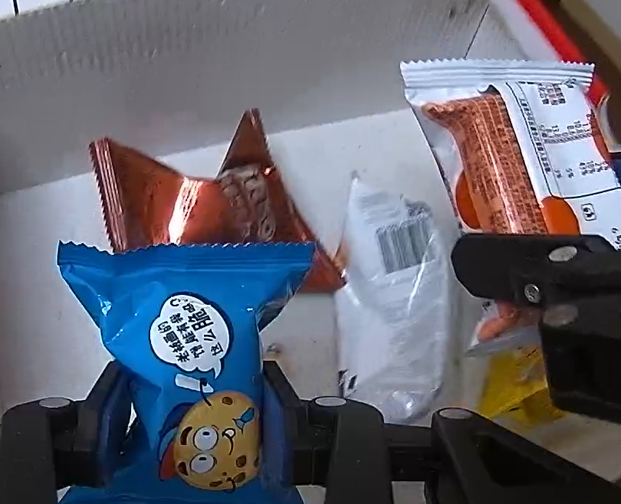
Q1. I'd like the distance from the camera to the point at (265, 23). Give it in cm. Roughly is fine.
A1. Depth: 24cm.

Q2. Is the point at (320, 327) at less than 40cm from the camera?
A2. Yes.

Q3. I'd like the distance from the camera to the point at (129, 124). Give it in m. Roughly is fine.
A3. I'd estimate 0.25m.

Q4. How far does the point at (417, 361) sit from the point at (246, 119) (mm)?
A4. approx 131mm

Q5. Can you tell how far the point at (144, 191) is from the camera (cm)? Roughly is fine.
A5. About 22cm.

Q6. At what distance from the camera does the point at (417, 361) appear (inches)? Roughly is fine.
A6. It's roughly 9in from the lens.

